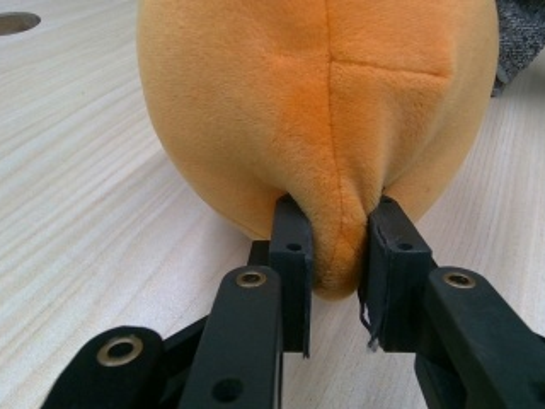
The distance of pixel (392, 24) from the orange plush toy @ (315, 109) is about 0.022 m.
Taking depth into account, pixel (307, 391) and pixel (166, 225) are 0.089 m apart.
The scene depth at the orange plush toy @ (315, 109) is 0.077 m.
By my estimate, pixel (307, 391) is 0.116 m from the camera.
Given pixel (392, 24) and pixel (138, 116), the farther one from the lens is pixel (138, 116).
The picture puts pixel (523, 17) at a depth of 0.214 m.
